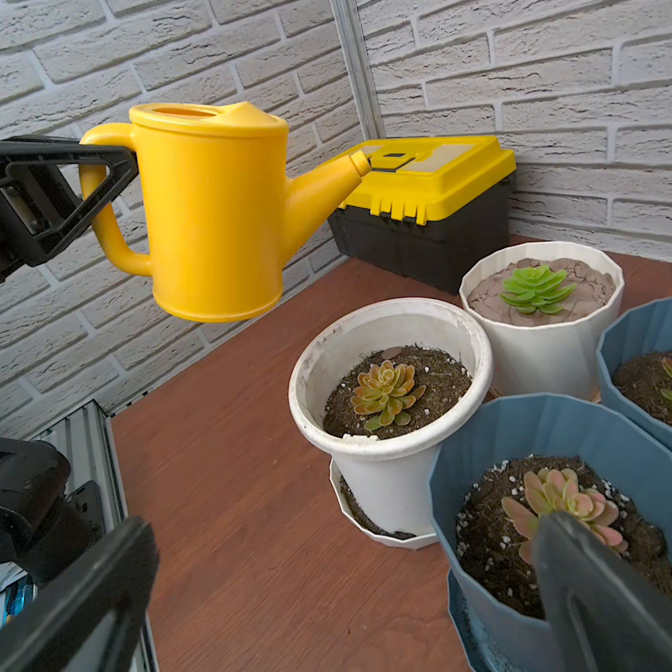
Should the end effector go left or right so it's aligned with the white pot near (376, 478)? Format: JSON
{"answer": "right"}
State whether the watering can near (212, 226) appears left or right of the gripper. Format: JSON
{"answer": "left"}
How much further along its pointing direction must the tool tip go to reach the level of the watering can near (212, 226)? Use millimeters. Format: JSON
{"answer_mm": 170}
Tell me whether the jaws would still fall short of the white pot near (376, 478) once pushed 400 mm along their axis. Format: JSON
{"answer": false}
